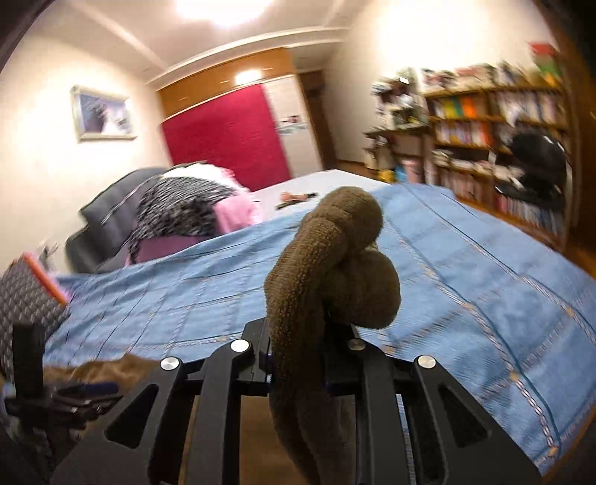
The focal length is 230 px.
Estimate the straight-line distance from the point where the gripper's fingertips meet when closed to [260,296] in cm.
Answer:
37.1

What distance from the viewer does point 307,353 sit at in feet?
0.241

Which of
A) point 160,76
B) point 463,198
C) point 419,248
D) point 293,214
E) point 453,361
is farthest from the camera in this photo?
point 160,76

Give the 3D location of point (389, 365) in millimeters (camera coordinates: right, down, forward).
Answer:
(31, 39, 63)

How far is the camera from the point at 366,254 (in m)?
0.086

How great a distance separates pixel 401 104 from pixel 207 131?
2.905 metres

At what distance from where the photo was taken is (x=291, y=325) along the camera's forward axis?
72mm

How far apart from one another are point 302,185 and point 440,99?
1794mm

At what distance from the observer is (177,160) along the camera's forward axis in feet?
10.762

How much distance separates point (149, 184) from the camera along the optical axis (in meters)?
2.029

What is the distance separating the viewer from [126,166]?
1.941m

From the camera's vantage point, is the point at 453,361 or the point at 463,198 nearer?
the point at 453,361

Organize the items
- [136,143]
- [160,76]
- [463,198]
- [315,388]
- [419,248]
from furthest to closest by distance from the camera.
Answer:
1. [160,76]
2. [136,143]
3. [463,198]
4. [419,248]
5. [315,388]

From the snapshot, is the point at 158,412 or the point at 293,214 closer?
the point at 158,412

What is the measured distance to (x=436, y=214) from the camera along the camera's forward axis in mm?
535

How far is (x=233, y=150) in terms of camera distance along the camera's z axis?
332.0cm

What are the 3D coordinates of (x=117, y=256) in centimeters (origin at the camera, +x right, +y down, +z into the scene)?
(-125.4, 8.4, 126.1)

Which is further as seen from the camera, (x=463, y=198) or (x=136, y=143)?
(x=136, y=143)

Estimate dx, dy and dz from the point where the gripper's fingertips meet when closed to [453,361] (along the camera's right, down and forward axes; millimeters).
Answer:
(187, 102, 69)

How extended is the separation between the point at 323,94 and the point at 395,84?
3268 millimetres

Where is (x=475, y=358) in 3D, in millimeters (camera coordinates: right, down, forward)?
(215, 136, 184)

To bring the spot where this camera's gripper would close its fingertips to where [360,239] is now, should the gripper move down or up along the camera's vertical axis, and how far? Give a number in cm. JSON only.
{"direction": "up", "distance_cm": 3.8}

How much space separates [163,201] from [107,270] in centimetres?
61.1

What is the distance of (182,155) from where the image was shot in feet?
10.695

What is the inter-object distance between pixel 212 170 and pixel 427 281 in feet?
7.000

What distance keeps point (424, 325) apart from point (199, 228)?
111.4 cm

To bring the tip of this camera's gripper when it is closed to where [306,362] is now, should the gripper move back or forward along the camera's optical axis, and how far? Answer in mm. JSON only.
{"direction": "back", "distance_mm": 56}
